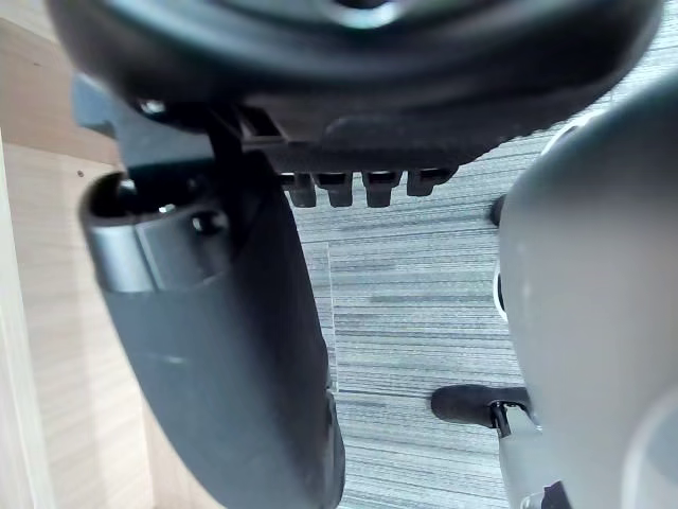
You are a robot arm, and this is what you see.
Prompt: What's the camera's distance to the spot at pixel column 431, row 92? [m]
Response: 0.047 m

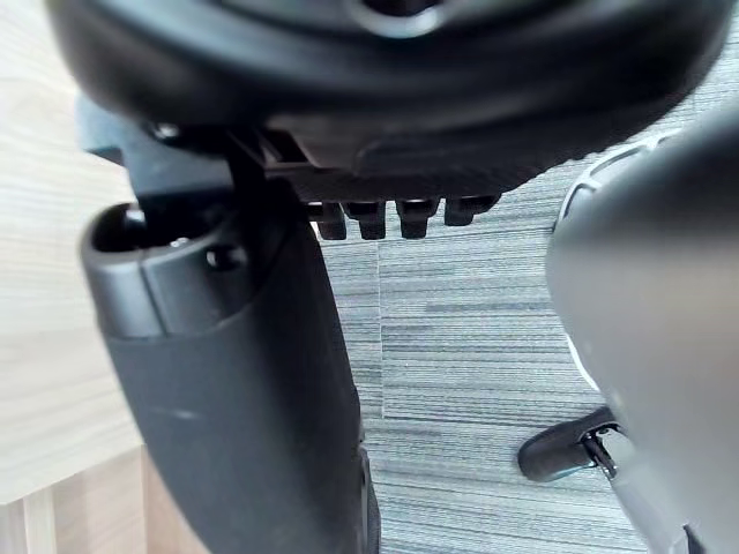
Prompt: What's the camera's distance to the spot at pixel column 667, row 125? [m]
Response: 0.506 m

